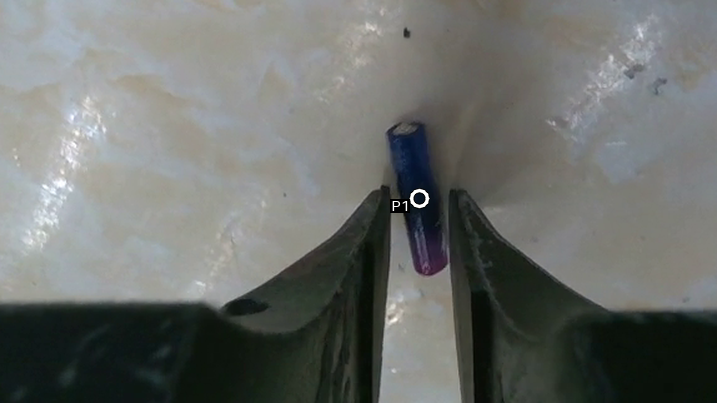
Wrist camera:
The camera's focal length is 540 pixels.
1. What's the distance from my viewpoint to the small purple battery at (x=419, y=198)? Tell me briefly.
The small purple battery at (x=419, y=198) sits about 14.5 cm away.
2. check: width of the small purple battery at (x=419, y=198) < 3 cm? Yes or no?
yes
